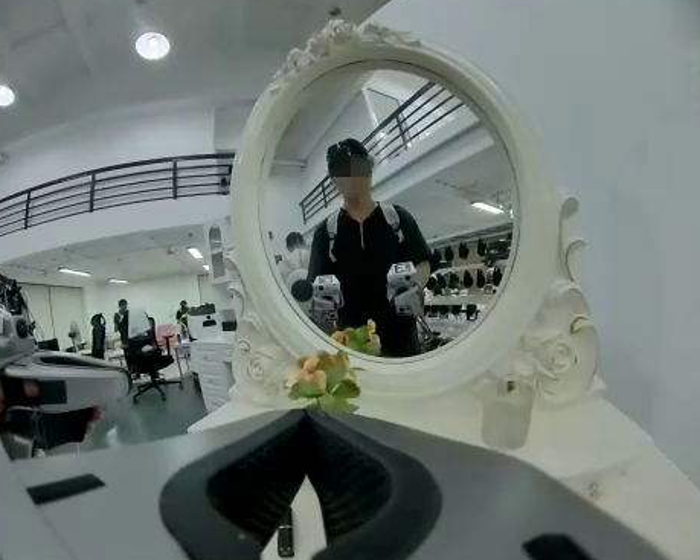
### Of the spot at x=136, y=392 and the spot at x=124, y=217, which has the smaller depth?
the spot at x=136, y=392

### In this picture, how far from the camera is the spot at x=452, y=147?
2.56 meters

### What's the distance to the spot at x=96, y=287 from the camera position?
2.99 meters

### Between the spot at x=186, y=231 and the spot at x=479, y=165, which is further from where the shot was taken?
the spot at x=186, y=231

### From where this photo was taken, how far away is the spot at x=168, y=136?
2.95 meters

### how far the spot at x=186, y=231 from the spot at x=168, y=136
1.87 meters

